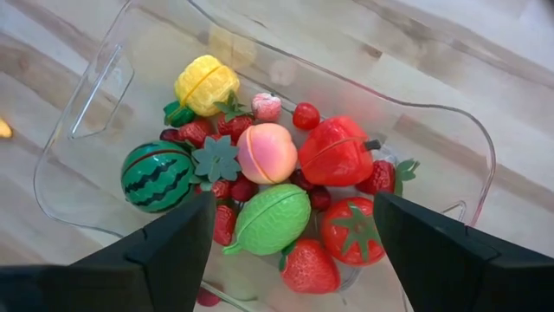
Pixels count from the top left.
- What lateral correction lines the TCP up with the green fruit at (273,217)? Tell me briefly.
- Estimate: 0.5 inches left.
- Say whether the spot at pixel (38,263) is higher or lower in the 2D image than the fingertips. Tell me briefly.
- In the 2D image, the spot at pixel (38,263) appears lower than the fingertips.
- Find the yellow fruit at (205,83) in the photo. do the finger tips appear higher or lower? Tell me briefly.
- In the photo, the finger tips appear lower than the yellow fruit at (205,83).
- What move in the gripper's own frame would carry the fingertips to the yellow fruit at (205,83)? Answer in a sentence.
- Go 2.8 inches left, 1.1 inches up and 6.1 inches forward.
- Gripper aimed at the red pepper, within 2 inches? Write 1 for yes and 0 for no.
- 1
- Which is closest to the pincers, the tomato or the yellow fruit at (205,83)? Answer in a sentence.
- The tomato is the nearer one.
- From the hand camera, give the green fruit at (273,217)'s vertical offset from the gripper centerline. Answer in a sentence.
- Shift 2.8 inches down to line up.
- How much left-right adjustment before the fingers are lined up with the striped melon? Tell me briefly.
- 4.2 inches left, more or less.
